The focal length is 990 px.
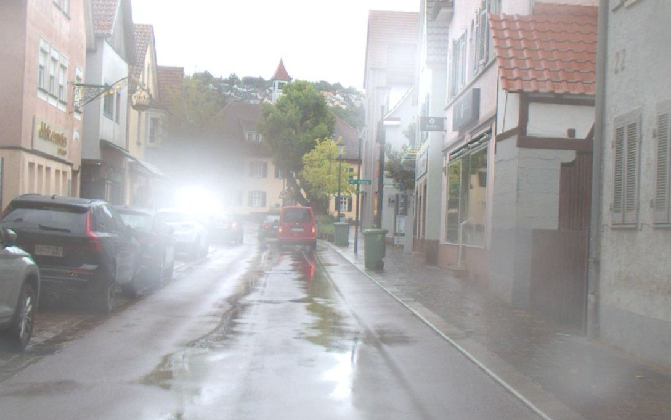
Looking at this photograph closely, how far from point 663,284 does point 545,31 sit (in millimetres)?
9419

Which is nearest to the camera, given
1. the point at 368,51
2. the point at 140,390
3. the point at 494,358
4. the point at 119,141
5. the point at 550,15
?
the point at 140,390

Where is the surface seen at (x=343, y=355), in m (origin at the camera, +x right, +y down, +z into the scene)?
(0.09, 1.52, 10.90)

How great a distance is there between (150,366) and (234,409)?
2248mm

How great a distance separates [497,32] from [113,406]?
1312 centimetres

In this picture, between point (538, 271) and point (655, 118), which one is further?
point (538, 271)

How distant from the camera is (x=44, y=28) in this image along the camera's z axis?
3056 centimetres

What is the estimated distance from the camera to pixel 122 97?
43.1 meters

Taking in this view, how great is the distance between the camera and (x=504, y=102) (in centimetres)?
1901

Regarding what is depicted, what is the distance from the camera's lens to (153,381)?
8.98 m

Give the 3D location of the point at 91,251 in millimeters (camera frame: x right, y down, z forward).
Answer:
(-3576, 574, 14509)

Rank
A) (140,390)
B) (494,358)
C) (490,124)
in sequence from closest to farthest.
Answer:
(140,390) < (494,358) < (490,124)

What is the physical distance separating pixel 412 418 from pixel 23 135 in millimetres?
23527

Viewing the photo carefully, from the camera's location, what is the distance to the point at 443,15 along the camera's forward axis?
29600 mm

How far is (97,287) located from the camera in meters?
14.5

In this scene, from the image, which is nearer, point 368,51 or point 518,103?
point 518,103

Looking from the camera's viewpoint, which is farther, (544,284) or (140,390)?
(544,284)

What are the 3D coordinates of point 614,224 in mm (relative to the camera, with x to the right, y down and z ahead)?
(3380, 171, 12113)

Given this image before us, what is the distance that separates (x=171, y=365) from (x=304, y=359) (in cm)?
143

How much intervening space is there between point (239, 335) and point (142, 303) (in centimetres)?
455

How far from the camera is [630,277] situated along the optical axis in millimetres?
11498

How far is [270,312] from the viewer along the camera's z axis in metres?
15.5

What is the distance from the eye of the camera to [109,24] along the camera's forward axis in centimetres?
3894
